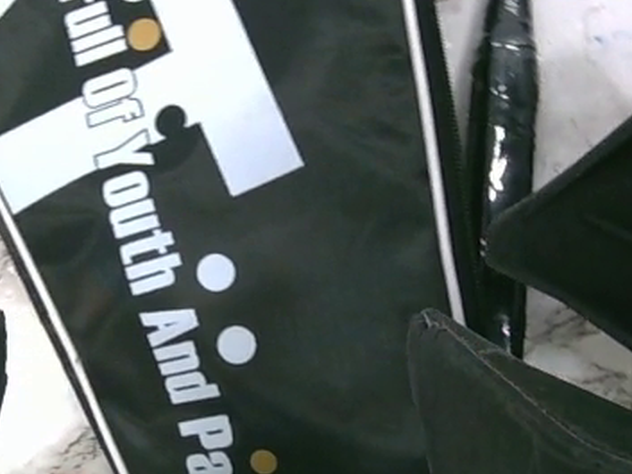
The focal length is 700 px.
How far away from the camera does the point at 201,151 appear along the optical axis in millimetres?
225

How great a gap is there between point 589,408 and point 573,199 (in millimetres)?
87

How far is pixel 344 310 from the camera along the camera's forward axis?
225 millimetres

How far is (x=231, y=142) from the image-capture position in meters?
0.225

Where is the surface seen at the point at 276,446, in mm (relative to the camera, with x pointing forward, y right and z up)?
(225, -13, -67)

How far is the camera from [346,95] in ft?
0.735

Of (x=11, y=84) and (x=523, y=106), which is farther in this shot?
(x=523, y=106)

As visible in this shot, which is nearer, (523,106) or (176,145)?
(176,145)

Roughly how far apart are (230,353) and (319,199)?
0.057 metres

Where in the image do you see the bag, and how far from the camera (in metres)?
[199, 70], 0.230 metres

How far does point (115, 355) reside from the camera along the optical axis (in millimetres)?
233

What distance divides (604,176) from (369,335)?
0.088 meters

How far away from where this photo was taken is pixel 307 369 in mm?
225

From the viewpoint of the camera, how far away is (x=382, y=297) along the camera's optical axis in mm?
225

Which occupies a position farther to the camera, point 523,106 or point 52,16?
point 523,106

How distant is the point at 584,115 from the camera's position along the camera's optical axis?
286 mm

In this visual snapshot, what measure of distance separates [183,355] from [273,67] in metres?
0.098

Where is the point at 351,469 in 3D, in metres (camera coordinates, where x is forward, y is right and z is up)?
(0.227, 0.011, -0.075)
